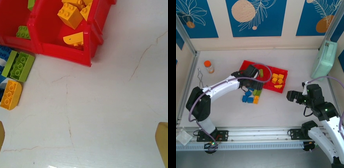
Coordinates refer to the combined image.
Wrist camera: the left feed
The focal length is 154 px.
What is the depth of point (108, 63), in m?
0.288
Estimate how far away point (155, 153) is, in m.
0.227
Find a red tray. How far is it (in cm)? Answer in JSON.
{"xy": [63, 51], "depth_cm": 28.5}
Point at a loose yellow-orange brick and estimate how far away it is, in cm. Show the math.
Pixel: (10, 94)
Edge pixels: (7, 109), (16, 81)
Apparent size = sqrt((16 - 7)^2 + (109 - 81)^2) = 29 px
Physical size ≈ 6.5 cm
Distance = focal length * physical size / apparent size = 154 * 6.5 / 29 = 34.5 cm
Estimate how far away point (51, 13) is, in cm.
31.2
